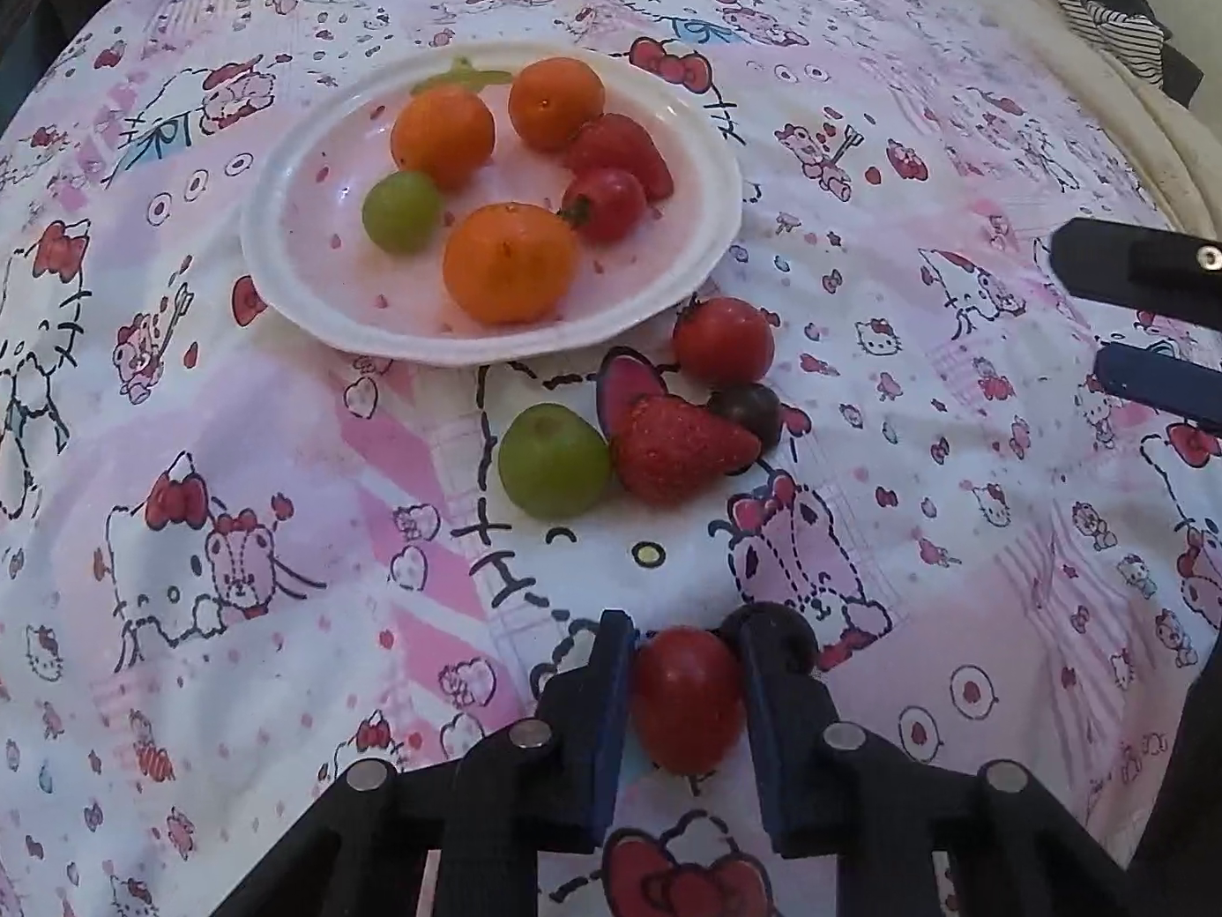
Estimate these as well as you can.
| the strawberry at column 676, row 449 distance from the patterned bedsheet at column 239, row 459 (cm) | 13 |
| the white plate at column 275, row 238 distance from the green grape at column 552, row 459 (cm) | 14 |
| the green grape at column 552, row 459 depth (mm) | 138 |
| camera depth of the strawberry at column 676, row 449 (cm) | 14 |
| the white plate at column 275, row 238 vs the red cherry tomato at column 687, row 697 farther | white plate |
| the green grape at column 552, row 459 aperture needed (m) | 0.03 |
